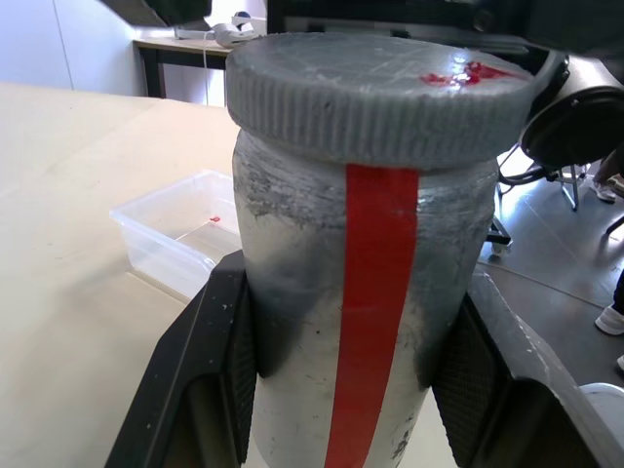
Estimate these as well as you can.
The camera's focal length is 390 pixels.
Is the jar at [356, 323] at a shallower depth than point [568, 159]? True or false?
true
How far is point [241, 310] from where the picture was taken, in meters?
0.069 m
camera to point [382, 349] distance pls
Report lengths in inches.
2.6 in
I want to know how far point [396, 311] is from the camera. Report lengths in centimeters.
6.2 cm
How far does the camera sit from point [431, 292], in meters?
0.062 m
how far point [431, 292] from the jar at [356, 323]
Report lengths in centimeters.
1.3 cm
